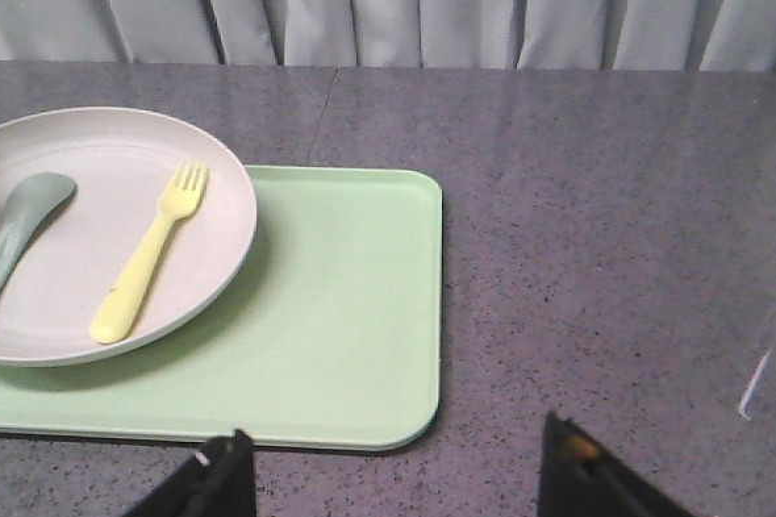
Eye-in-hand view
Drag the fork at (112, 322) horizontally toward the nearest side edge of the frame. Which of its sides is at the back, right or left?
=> right
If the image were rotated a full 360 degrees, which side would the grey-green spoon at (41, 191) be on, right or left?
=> left
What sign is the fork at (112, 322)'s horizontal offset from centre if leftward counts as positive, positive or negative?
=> positive
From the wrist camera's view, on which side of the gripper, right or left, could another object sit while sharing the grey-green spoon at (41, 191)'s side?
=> left
